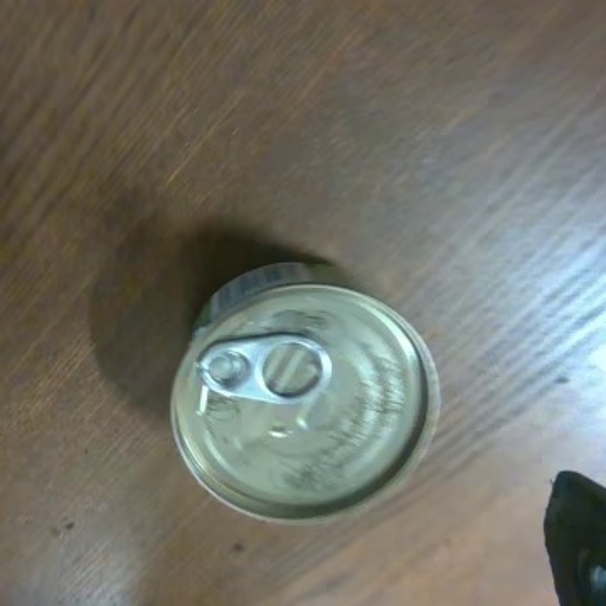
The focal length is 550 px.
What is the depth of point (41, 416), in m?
0.189
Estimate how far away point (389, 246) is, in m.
0.176
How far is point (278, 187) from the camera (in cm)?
16.9
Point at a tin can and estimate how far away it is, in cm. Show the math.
Position in the image: (308, 398)
Endpoints: (224, 503), (375, 298)
Apparent size = sqrt((375 - 224)^2 + (503 - 298)^2) = 255 px
Physical size ≈ 7.6 cm
Distance = focal length * physical size / apparent size = 550 * 7.6 / 255 = 16.4 cm
